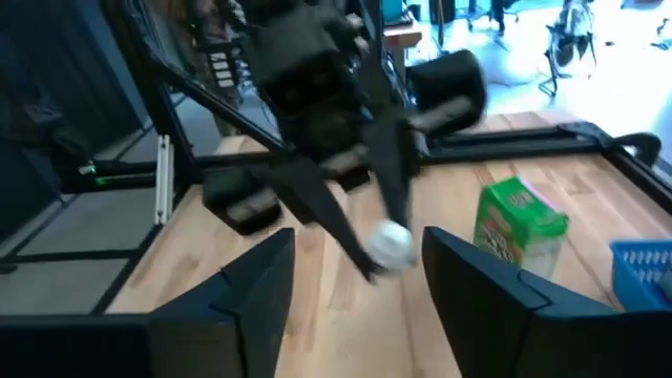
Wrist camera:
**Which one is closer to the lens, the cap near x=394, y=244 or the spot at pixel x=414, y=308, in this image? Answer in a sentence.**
Comparing the cap near x=394, y=244 with the spot at pixel x=414, y=308, the nearer to the camera is the cap near x=394, y=244.

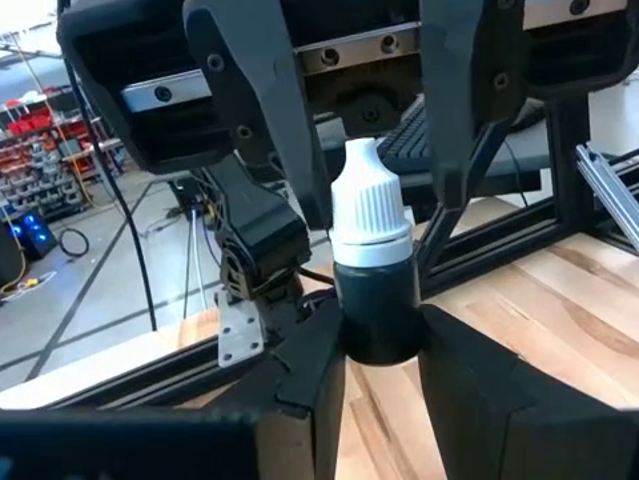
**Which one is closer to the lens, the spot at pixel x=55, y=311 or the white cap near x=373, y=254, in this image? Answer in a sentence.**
Comparing the spot at pixel x=55, y=311 with the white cap near x=373, y=254, the nearer to the camera is the white cap near x=373, y=254.

